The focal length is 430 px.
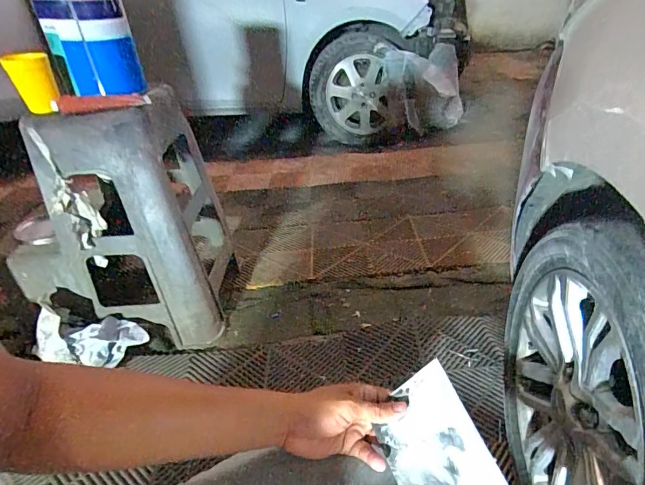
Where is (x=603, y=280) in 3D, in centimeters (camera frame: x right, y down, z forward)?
(33.0, 4.4, 45.7)

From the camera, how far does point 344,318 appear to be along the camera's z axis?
1.235 meters

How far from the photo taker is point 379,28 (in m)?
2.083

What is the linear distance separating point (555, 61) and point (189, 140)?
3.195ft

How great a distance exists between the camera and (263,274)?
146.7 centimetres

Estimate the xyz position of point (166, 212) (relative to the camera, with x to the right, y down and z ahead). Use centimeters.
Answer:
(-34.5, -6.2, 105.8)

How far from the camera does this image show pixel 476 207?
171.6 cm

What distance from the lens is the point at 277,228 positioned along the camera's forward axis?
5.654ft

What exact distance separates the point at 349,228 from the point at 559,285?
111.7cm

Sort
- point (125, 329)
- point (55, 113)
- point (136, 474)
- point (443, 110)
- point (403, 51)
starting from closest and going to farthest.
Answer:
point (136, 474)
point (55, 113)
point (125, 329)
point (403, 51)
point (443, 110)

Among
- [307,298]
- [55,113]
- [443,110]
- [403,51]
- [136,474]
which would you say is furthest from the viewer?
[443,110]

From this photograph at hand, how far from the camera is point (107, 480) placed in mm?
489

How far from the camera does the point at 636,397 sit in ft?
1.277

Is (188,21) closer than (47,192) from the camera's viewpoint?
No

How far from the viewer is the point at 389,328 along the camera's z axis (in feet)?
3.814

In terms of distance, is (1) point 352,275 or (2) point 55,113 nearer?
(2) point 55,113

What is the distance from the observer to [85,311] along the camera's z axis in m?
1.136

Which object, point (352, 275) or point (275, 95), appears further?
point (275, 95)

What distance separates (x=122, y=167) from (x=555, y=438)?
0.976 metres

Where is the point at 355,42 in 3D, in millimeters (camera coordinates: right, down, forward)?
(173, -933, 2127)

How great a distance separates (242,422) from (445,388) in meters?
0.216

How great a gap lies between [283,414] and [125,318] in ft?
2.735

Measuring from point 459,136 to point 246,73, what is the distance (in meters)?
1.162
